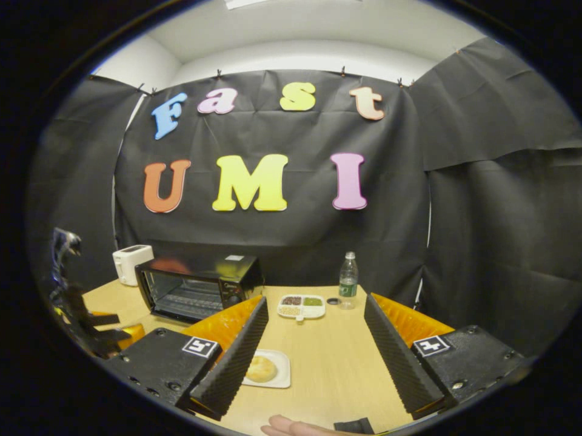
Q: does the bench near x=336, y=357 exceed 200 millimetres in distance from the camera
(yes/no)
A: Yes
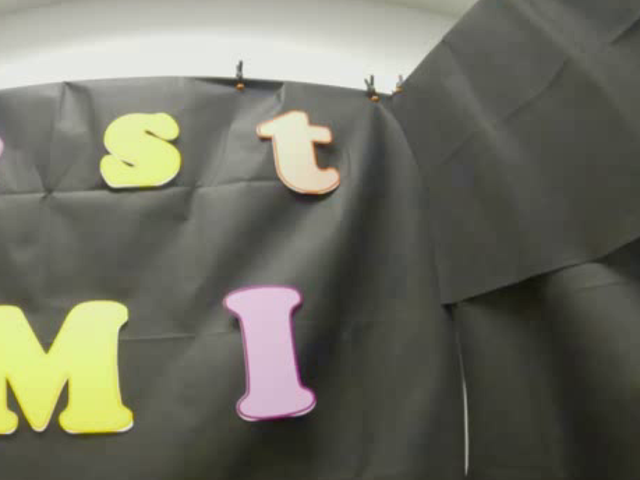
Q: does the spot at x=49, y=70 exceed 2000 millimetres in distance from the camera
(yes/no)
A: No
